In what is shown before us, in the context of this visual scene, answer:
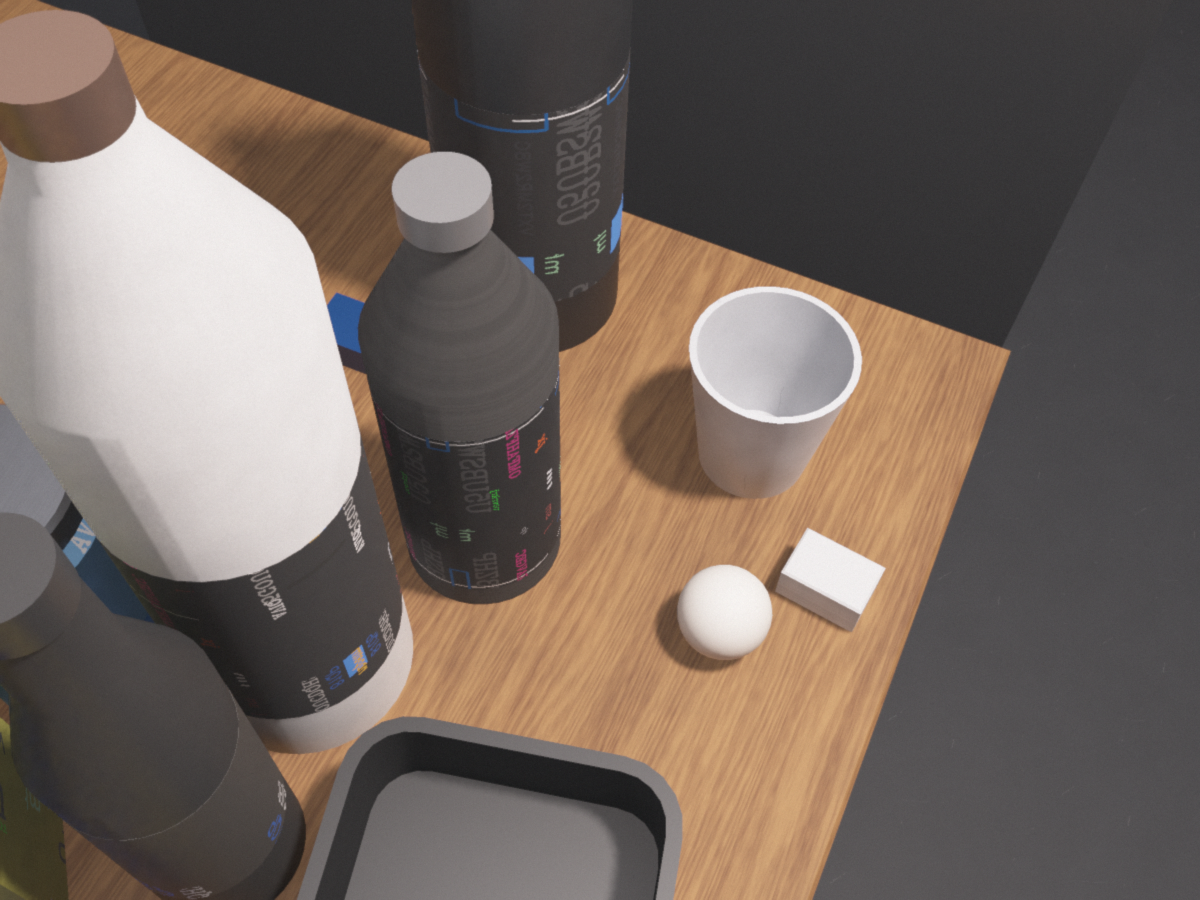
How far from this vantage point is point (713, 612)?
48.6 centimetres

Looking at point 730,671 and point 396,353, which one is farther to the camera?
point 730,671

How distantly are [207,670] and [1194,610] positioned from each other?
4.243 ft

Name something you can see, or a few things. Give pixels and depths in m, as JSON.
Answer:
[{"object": "bottle", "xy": [465, 389], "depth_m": 0.396}, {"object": "block", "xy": [829, 579], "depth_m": 0.513}]

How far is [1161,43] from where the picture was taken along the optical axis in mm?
1917

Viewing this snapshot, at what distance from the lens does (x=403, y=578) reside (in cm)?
53.2

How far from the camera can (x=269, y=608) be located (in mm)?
380

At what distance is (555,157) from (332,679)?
22.6 cm

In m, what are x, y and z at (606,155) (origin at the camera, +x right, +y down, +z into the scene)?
(0.003, -0.126, 0.512)

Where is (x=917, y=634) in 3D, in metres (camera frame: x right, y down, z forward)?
(0.357, 0.207, 1.344)

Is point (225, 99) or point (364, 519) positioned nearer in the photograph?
point (364, 519)

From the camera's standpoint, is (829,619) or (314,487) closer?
(314,487)

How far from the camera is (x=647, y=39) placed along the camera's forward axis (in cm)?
80.9

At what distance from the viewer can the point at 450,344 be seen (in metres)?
0.388

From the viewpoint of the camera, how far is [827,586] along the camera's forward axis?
20.13 inches

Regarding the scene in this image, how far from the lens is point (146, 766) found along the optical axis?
33.1cm

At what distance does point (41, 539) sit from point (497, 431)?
0.556 ft

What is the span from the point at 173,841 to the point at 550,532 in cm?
19.9
